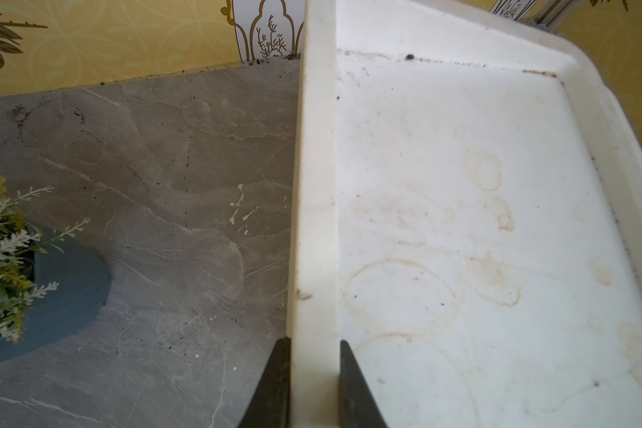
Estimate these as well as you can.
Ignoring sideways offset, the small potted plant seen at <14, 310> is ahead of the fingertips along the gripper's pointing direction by 7.2cm.
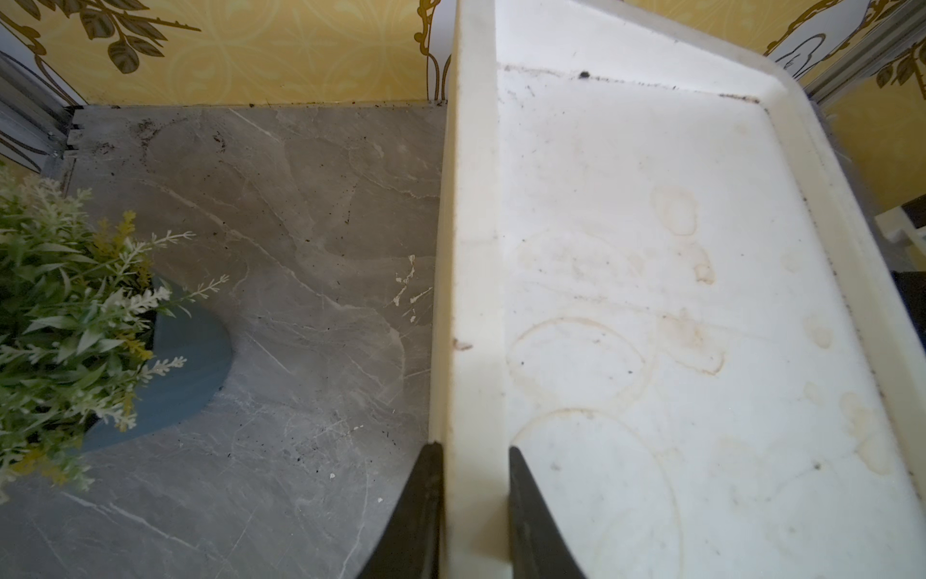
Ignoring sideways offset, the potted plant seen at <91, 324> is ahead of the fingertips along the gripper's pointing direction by 7.6cm.
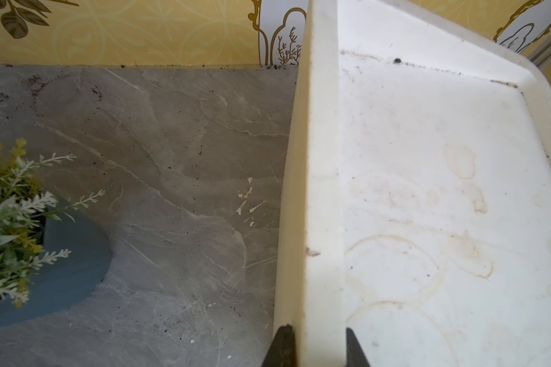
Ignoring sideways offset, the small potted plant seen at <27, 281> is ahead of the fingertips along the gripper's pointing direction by 7.2cm.
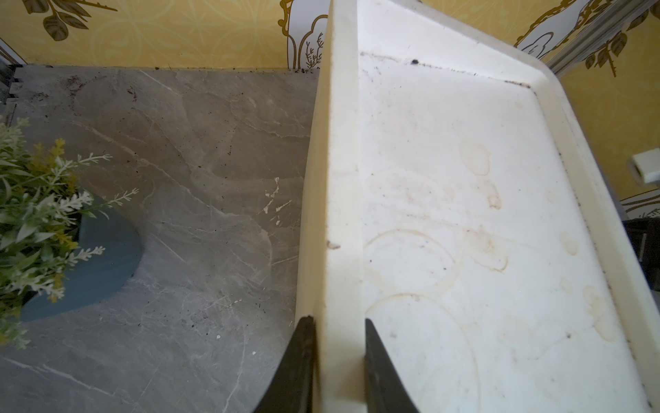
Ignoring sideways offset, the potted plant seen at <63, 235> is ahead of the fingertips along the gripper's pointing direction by 8.3cm.
